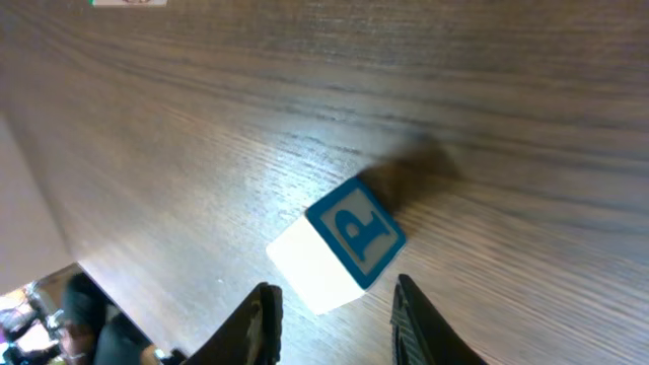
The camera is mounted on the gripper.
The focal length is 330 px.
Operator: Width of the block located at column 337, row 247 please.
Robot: 2.9 cm
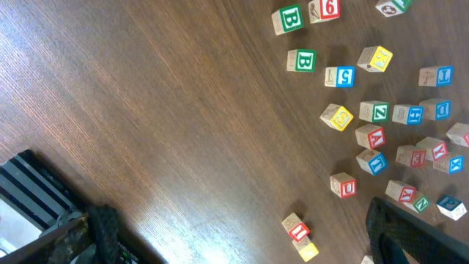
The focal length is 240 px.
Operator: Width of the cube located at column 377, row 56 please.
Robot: 4.3 cm
